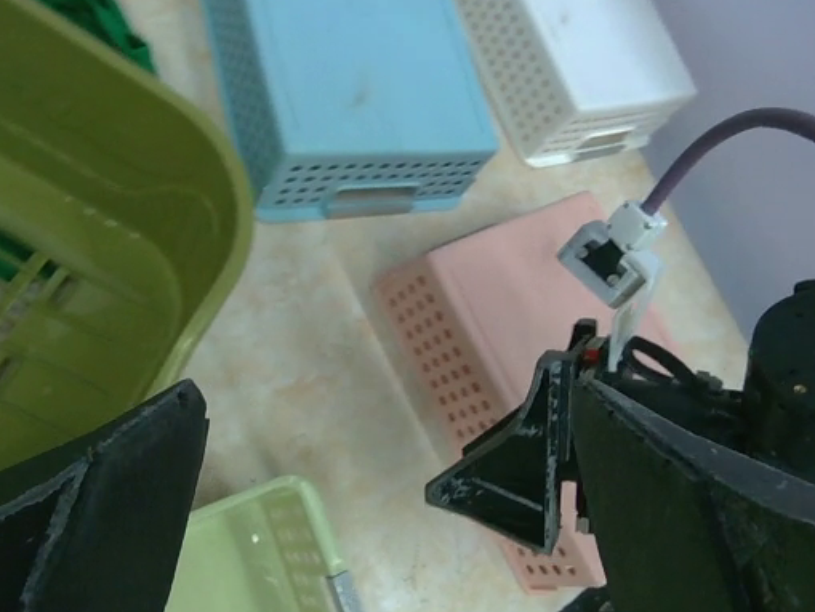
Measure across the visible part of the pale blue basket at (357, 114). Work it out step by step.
Physical size ≈ 21.1 cm
Edges: (222, 91), (465, 39)
Size in pixels = √((465 − 222)² + (91 − 39)²) = 249 px
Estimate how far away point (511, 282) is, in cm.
47.9
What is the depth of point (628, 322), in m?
0.301
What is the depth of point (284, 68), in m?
0.454
